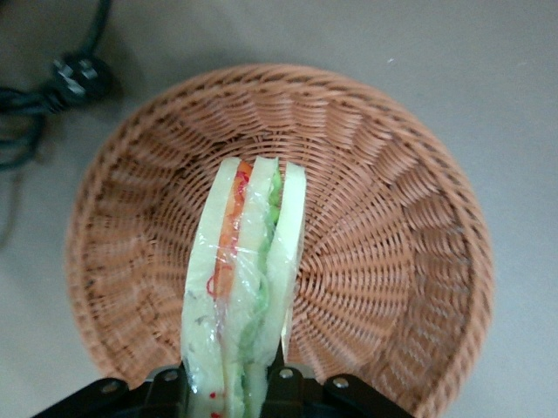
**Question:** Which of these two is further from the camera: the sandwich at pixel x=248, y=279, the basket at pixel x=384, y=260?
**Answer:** the basket

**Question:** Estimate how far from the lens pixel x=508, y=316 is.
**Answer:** 10.6 in

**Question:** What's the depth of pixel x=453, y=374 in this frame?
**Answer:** 8.9 in

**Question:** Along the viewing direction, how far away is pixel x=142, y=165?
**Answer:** 9.1 in

